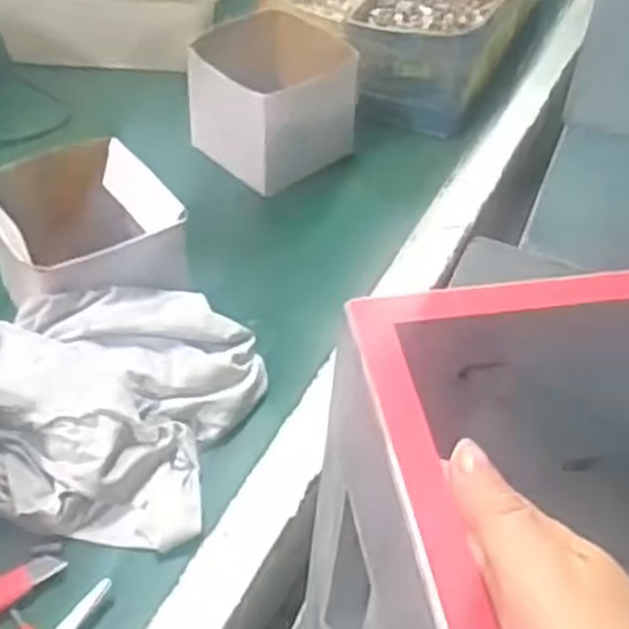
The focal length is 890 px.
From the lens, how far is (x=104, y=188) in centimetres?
76.1

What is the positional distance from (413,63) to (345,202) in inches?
6.45

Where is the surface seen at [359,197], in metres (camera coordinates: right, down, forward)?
(0.048, -0.126, 0.955)

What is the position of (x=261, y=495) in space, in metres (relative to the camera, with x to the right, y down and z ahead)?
(-0.039, 0.134, 0.660)

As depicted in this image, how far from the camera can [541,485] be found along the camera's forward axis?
0.529m

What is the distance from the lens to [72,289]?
2.208 feet

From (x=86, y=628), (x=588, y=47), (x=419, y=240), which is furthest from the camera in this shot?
(x=588, y=47)

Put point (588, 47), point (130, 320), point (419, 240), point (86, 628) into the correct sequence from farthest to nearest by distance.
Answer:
1. point (588, 47)
2. point (419, 240)
3. point (130, 320)
4. point (86, 628)

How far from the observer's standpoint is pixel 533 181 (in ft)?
3.321

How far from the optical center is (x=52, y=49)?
1025 millimetres

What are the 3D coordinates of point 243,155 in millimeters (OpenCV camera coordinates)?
(-72, -162, 905)

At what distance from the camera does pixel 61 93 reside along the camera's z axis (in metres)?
1.035

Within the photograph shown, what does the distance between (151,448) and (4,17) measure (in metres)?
0.612

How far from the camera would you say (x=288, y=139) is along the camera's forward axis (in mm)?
891

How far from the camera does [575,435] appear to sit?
51.8cm

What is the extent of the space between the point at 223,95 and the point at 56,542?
0.465m

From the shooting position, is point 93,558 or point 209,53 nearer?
point 93,558

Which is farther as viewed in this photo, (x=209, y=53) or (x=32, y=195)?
(x=209, y=53)

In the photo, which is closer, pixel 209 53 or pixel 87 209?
pixel 87 209

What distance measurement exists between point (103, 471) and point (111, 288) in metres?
0.143

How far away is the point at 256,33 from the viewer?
3.106 feet

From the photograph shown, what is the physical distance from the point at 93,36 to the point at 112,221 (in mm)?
356

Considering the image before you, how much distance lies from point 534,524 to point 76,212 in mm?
574
